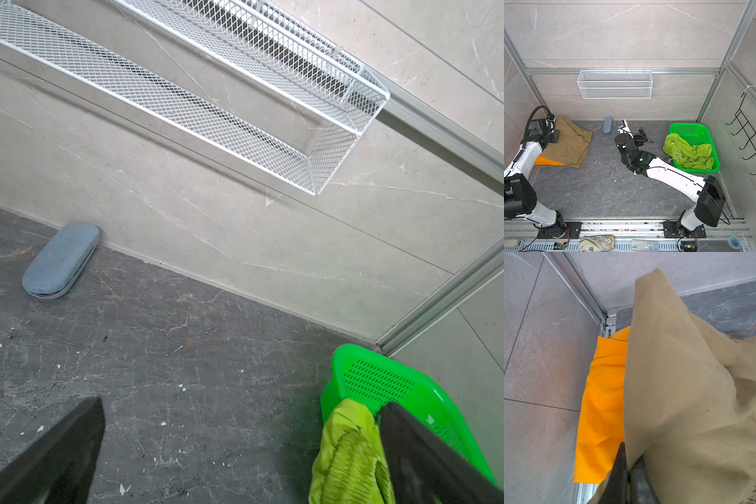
How far are you from the lime green shorts seen at (349,454)? Measure from the fingertips.
=> Approximately 31.0 cm
